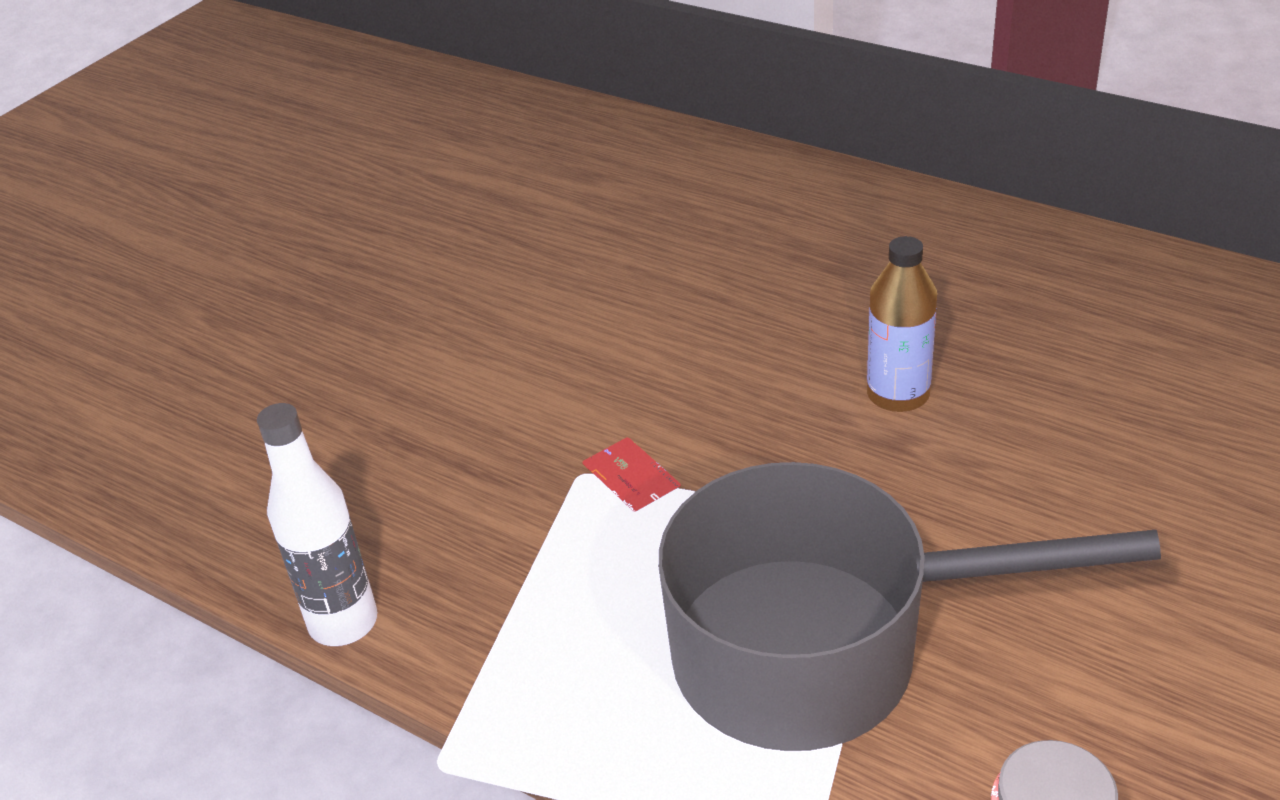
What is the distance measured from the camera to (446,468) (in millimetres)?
1360

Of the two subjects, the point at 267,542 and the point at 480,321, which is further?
the point at 480,321

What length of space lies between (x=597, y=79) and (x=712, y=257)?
0.410 meters

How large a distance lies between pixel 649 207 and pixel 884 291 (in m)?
0.444

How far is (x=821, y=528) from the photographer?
3.930ft

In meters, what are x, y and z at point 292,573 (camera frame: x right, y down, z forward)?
(-0.279, 0.139, 1.156)

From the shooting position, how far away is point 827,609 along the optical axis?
118.7 cm

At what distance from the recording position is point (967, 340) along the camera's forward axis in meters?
1.443

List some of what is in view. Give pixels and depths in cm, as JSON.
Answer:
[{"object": "bottle", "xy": [315, 535], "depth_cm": 112.1}, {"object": "card", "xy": [631, 474], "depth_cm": 133.1}]

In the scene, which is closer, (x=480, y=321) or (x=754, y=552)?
(x=754, y=552)

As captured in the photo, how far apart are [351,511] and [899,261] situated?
547 millimetres

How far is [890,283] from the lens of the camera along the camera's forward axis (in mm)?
1293

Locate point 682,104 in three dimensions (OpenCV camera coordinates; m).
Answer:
(0.054, -0.373, 1.818)

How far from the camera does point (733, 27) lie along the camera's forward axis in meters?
1.703

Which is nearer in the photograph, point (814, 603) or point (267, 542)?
point (814, 603)

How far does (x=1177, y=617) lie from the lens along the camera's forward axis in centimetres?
116.0

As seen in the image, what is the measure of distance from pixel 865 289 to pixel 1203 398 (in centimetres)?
35.5

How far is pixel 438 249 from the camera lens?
1.638 meters
